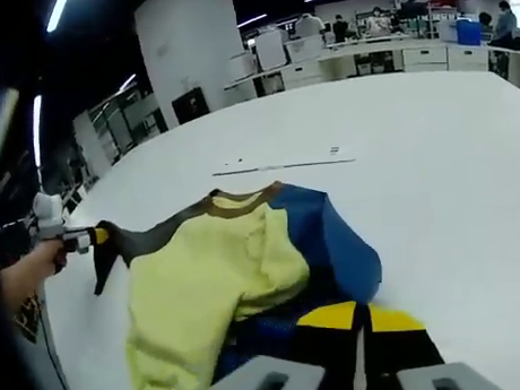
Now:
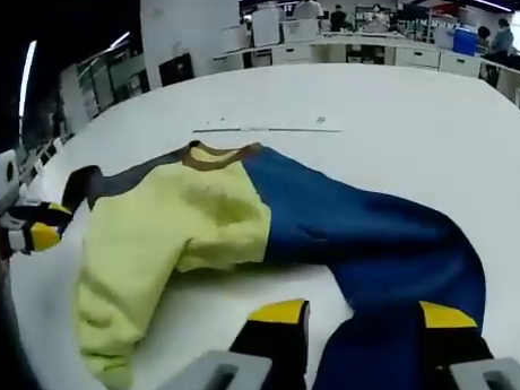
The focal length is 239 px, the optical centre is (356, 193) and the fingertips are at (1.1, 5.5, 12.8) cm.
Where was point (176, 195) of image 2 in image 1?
[208, 246]
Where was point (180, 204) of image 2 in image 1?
[213, 255]
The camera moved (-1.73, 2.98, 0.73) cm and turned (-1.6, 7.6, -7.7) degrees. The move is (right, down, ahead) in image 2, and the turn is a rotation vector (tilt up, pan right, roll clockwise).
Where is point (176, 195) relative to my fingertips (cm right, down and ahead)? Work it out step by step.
In image 1: (208, 246)
Lens distortion: too large to triangulate
Depth ≈ 21.4 cm
Right of the camera ≈ -20.4 cm
Down from the camera ≈ 0.2 cm
From the fingertips = (right, down, depth) − fingertips = (-20.4, 0.2, 21.4) − (1.1, 5.5, 12.8) = (-21.5, -5.3, 8.6) cm
Would closing now pinch that exact spot? no
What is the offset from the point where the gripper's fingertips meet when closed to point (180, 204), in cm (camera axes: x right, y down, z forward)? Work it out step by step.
In image 1: (213, 255)
Lens distortion: too large to triangulate
Depth ≈ 20.4 cm
Right of the camera ≈ -18.9 cm
Down from the camera ≈ 1.2 cm
From the fingertips = (right, down, depth) − fingertips = (-18.9, 1.2, 20.4) − (1.1, 5.5, 12.8) = (-20.0, -4.3, 7.6) cm
Would closing now pinch that exact spot? no
